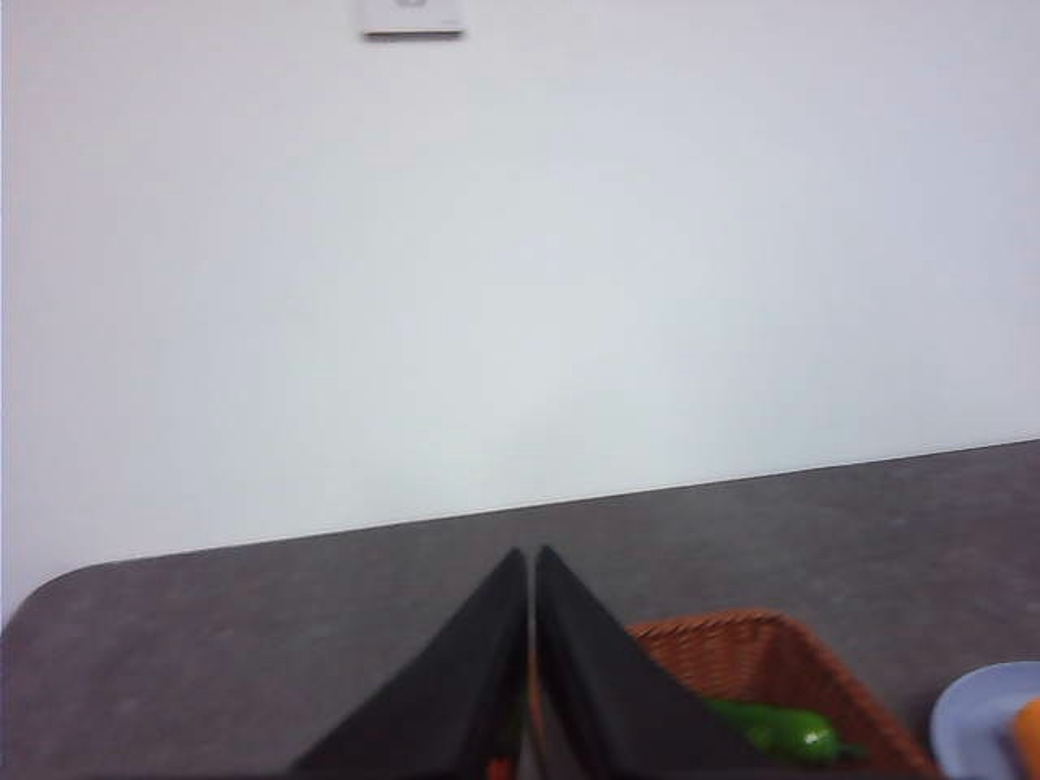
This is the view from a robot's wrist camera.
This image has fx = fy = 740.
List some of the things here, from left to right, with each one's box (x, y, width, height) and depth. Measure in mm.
- brown basket: [629, 609, 310, 168]; 523 mm
- green bottle: [704, 699, 159, 66]; 434 mm
- light blue plate: [931, 661, 109, 119]; 482 mm

